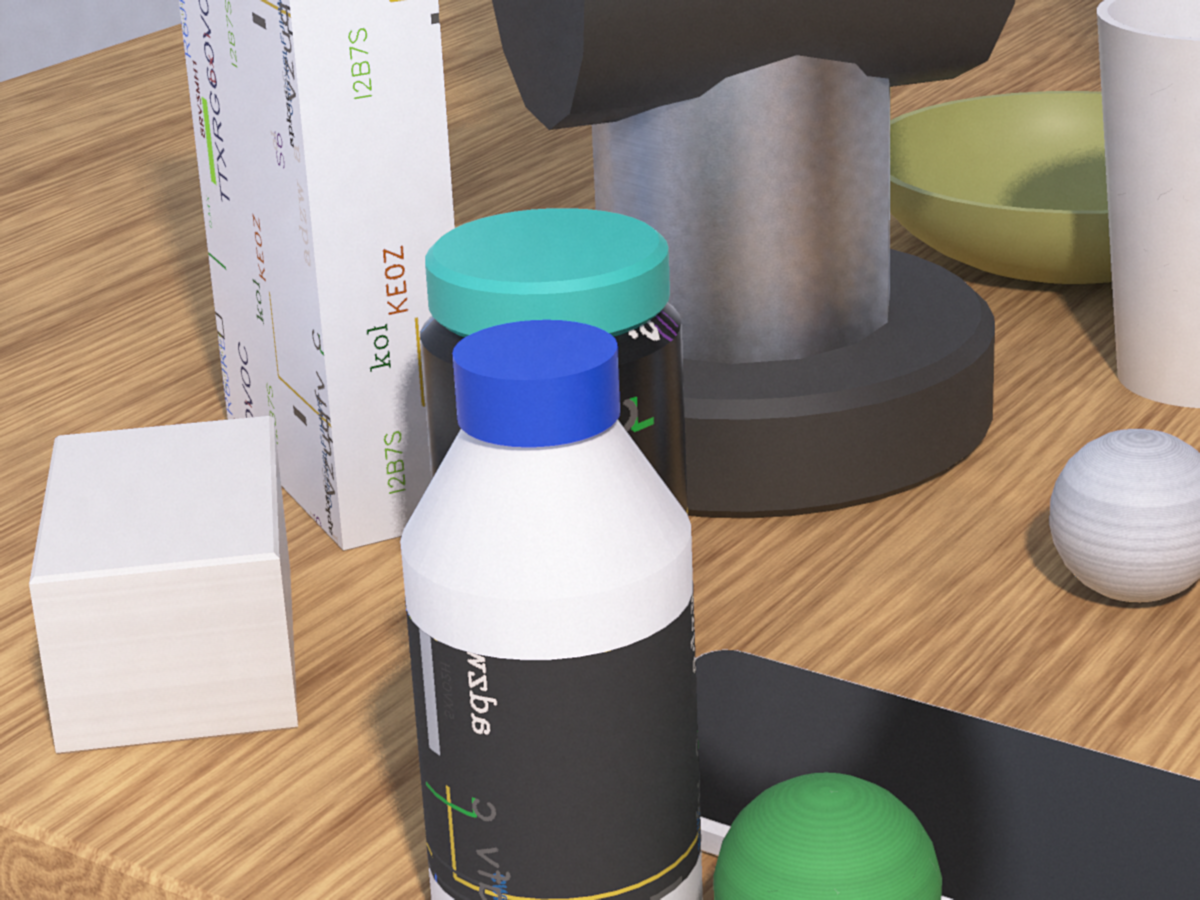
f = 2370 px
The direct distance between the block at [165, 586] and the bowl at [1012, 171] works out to 44.2 cm.
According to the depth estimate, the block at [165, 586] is 53.2 cm from the camera.
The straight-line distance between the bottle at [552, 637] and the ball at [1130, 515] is 19.6 cm.
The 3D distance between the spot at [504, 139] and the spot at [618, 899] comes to 58.2 cm.
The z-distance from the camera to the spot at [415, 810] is 51.7 cm.
